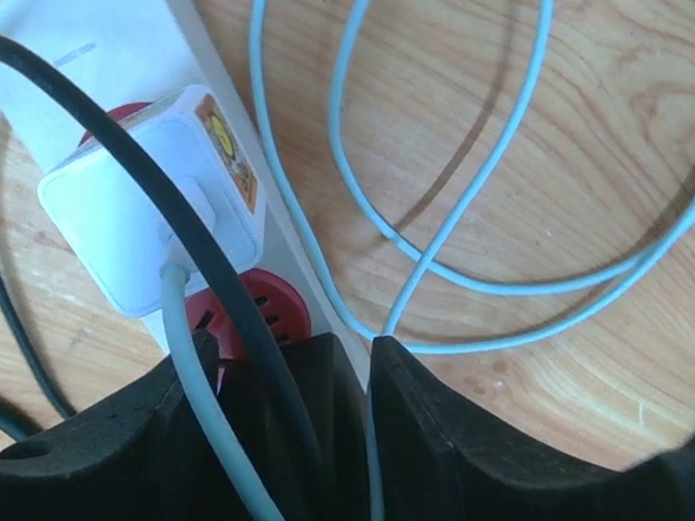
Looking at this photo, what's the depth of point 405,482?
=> roughly 11.0 centimetres
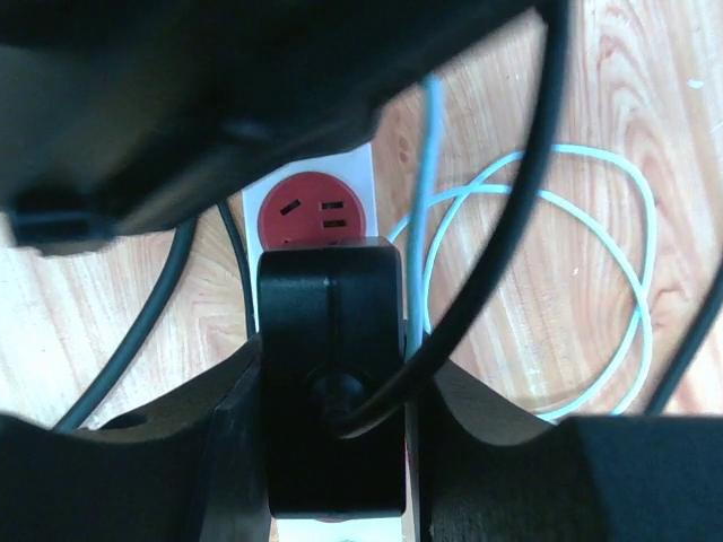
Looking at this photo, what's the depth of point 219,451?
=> roughly 7.4 centimetres
